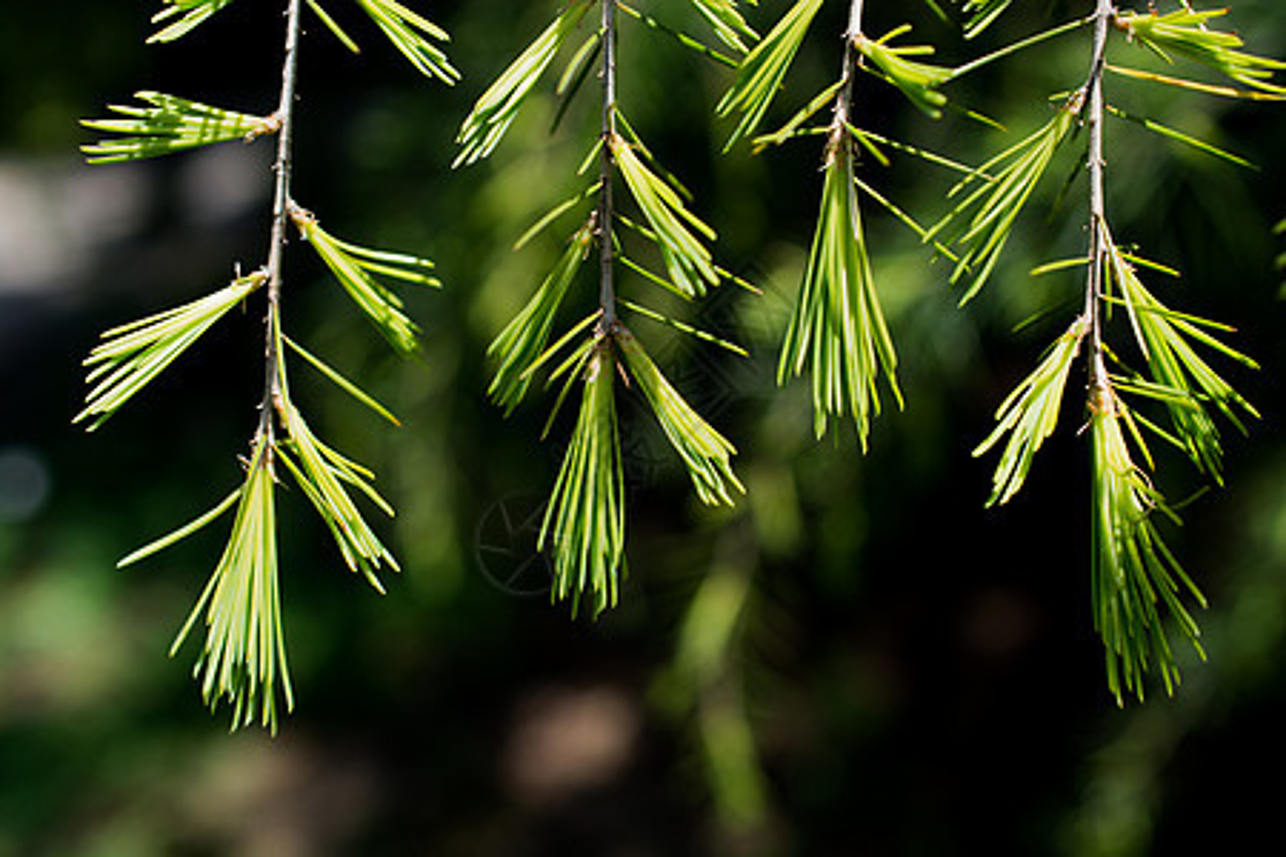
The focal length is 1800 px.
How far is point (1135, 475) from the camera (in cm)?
20.2
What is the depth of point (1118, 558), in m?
0.20
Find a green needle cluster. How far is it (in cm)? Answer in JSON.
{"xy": [841, 312], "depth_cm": 20.3}
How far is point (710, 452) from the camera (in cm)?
20.7
